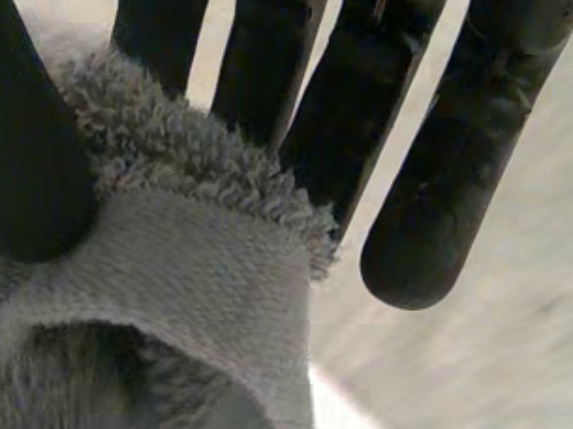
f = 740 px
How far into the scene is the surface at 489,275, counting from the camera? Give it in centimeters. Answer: 55.7 cm
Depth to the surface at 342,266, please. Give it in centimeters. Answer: 60.1 cm
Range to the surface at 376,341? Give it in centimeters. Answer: 58.0 cm
